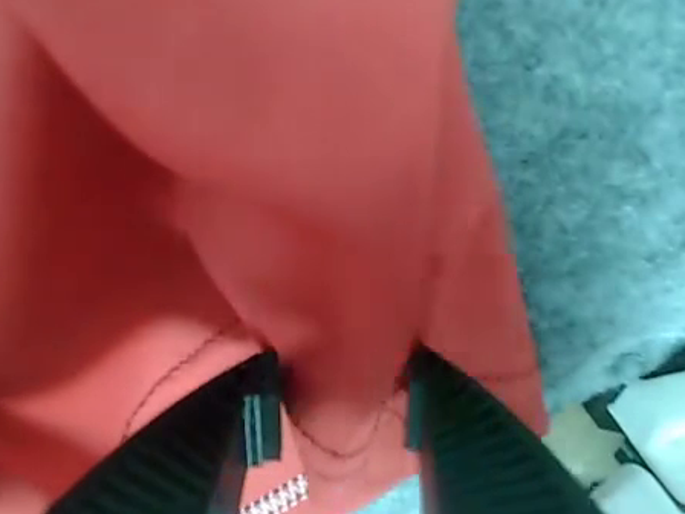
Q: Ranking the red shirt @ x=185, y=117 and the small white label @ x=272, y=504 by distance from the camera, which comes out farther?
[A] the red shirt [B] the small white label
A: B
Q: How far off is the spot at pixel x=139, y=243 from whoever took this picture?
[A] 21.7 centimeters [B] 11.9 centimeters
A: B
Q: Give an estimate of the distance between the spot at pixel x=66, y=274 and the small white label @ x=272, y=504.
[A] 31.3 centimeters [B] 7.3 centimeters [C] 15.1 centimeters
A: B
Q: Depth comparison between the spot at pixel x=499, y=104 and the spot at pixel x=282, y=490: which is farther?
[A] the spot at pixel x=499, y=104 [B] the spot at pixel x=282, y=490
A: B
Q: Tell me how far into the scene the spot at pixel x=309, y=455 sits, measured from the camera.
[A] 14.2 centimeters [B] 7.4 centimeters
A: A
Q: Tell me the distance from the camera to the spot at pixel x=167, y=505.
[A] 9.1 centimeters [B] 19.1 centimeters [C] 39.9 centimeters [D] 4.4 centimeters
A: A
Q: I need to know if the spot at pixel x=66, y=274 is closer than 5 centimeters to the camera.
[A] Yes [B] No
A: B
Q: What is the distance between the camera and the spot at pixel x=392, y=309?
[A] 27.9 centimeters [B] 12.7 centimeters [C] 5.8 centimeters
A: B
